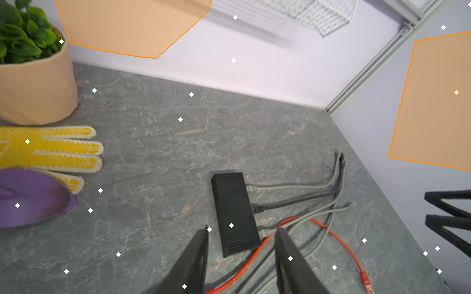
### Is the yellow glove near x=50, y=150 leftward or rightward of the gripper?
Left.

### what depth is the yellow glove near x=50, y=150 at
273 mm.

